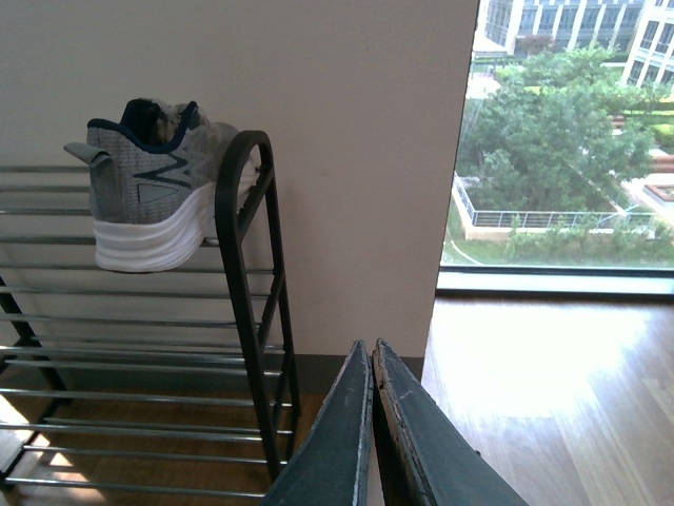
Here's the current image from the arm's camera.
camera to the point at (x=304, y=452) distance pls
Tell me briefly.
Answer: Close to 6.4 centimetres.
In this photo, does the point at (x=197, y=59) lie less than 70 centimetres from the point the shot was taken from? (Y/N)
Answer: Y
camera to the point at (x=592, y=351) longer than camera to the point at (x=570, y=235)? (Y/N)
Answer: N
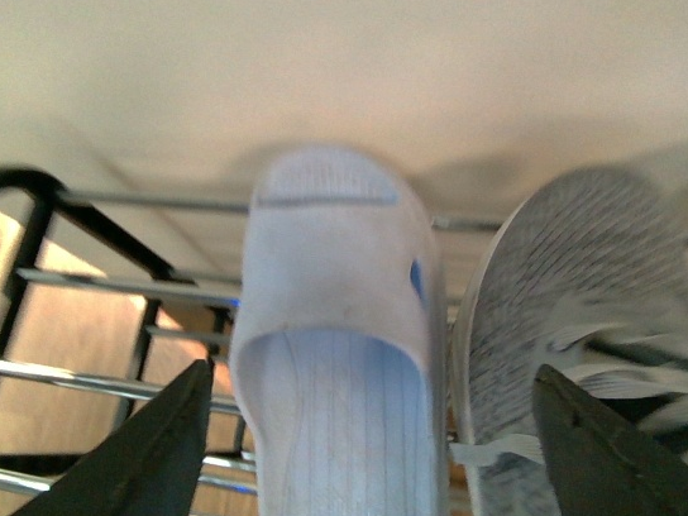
camera to the point at (x=481, y=171) distance pls
Tell me briefly.
Answer: Close to 25.7 centimetres.
In this photo, does the point at (x=356, y=450) lie less than 10 centimetres from the point the shot was taken from? (Y/N)
Answer: N
camera to the point at (x=539, y=410) longer than camera to the point at (x=373, y=458)? (Y/N)
Answer: N
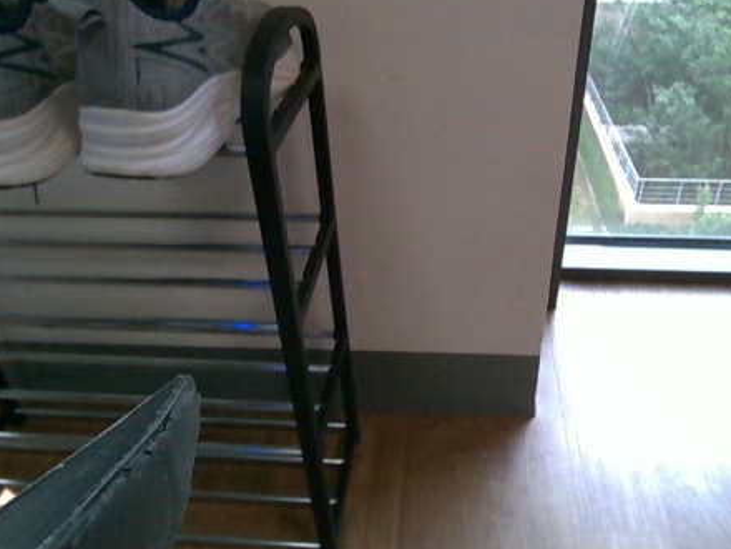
camera to the shoe rack at (x=289, y=280) distance pls
Tell me briefly.
Answer: Close to 46.4 centimetres.
In this photo, does the point at (x=80, y=49) lie less than 60 centimetres from the point the shot was taken from? (Y/N)
Answer: Y
camera to the point at (x=652, y=326) longer than camera to the point at (x=690, y=220)? (Y/N)
Answer: N
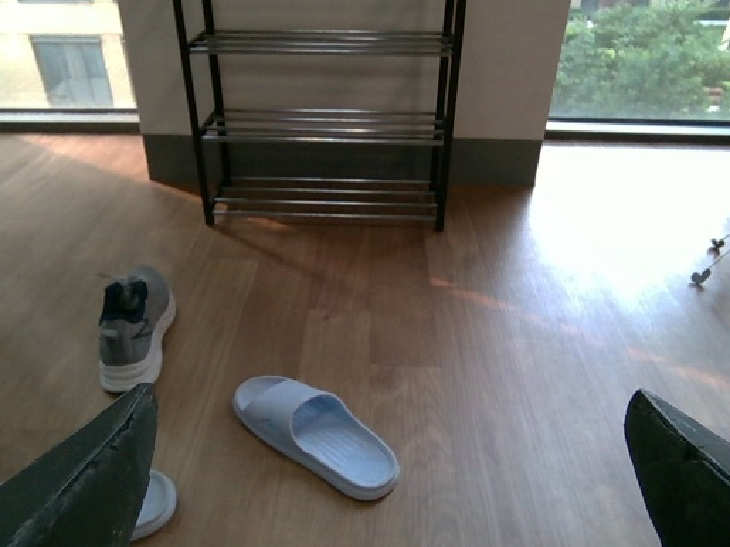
camera to the point at (x=158, y=255) distance pls
Tell me briefly.
Answer: Close to 108.9 centimetres.
In this photo, does the point at (x=352, y=516) lie less than 30 centimetres from the point the shot was taken from? (Y/N)
Answer: N
camera to the point at (x=404, y=474) longer than camera to the point at (x=67, y=26)? (Y/N)
Answer: N
